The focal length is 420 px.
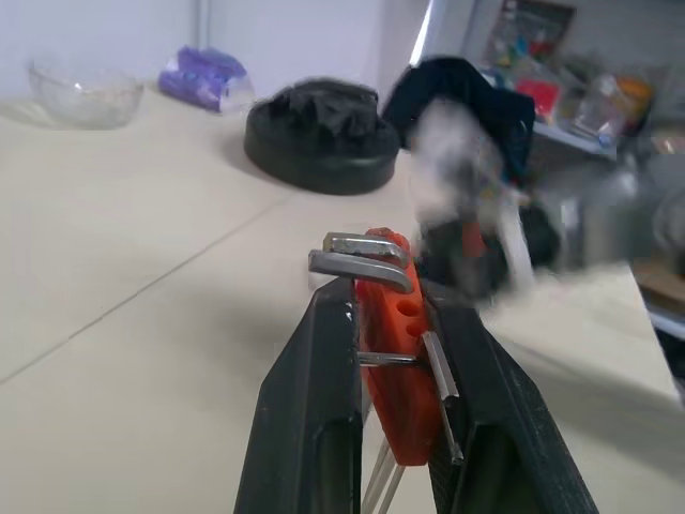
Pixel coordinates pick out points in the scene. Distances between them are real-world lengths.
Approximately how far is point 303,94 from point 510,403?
0.506 meters

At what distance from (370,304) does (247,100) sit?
65.8cm

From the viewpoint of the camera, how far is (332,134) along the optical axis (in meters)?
0.471

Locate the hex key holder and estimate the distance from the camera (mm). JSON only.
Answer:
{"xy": [398, 365], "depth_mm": 73}

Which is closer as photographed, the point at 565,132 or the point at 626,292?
the point at 626,292

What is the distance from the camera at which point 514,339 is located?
1.108 ft

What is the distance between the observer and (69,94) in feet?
1.505

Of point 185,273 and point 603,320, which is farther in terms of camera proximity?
point 603,320

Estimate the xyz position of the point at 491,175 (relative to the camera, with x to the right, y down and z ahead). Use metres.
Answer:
(0.084, -0.048, 0.237)

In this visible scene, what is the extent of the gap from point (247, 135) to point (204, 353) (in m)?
0.320

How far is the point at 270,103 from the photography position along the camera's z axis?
1.667ft

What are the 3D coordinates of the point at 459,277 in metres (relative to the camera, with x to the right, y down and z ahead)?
(0.064, 0.010, 0.232)

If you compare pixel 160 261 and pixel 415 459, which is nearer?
pixel 415 459

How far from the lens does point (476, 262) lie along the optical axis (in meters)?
0.231

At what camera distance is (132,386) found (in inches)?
9.08

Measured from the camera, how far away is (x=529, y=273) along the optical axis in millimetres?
232

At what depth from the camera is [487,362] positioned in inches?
2.65
